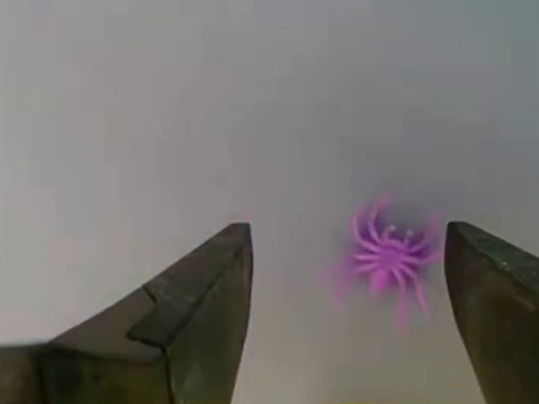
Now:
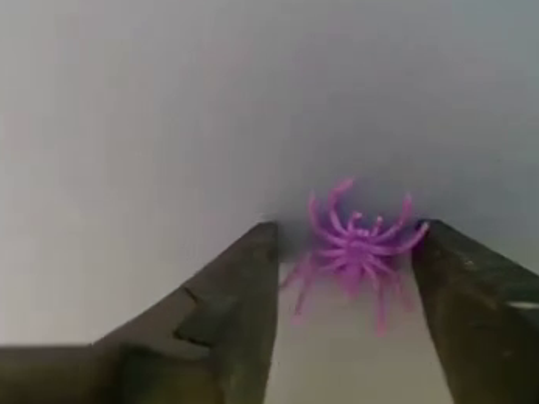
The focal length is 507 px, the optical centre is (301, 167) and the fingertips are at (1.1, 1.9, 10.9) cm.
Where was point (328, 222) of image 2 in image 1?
[367, 233]
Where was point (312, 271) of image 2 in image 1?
[347, 273]
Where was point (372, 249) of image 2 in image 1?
[401, 257]
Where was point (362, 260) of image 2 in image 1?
[393, 266]
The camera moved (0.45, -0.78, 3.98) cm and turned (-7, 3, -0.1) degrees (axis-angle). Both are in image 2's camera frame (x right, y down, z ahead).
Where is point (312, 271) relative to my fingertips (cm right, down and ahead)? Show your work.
Match in image 1: (347, 273)
Lens distortion: small
Without the rotation = (347, 273) rotated by (7, -3, 0.1) degrees = (320, 209)
Disparity in y = 209 - 271 = -62 px
Pixels from centre = 209 - 167 = 42 px
Depth = (focal length * move down - pixels from centre * move ahead) / disparity = (507 * (-0.78) - 42 * 3.98) / (-62) = (-395.46 - 167.16) / (-62) = -562.62 / (-62) = 9.1 cm
Right of the camera = (x - centre x) * depth / focal length = (312 - 301) * 9.1 / 507 = 0.2 cm
Down from the camera = (y - centre y) * depth / focal length = (271 - 167) * 9.1 / 507 = 1.9 cm
Offset = (right, down, depth) - fingertips = (0.2, 1.9, 9.1) - (1.1, 1.9, 10.9) = (-0.9, 0.0, -1.8) cm
Between the fingers? yes
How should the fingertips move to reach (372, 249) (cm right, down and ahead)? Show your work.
Match in image 1: (401, 257)
Lens distortion: small
Without the rotation = (401, 257) rotated by (7, -3, 0.1) degrees = (372, 194)
Disparity in y = 194 - 249 = -55 px
Pixels from centre = 194 - 167 = 27 px
Depth = (focal length * move down - pixels from centre * move ahead) / disparity = (507 * (-0.78) - 27 * 3.98) / (-55) = (-395.46 - 107.46) / (-55) = -502.92 / (-55) = 9.1 cm
Right of the camera = (x - centre x) * depth / focal length = (372 - 301) * 9.1 / 507 = 1.3 cm
Down from the camera = (y - centre y) * depth / focal length = (249 - 167) * 9.1 / 507 = 1.5 cm
Offset = (right, down, depth) - fingertips = (1.3, 1.5, 9.1) - (1.1, 1.9, 10.9) = (0.2, -0.4, -1.8) cm
Between the fingers? yes
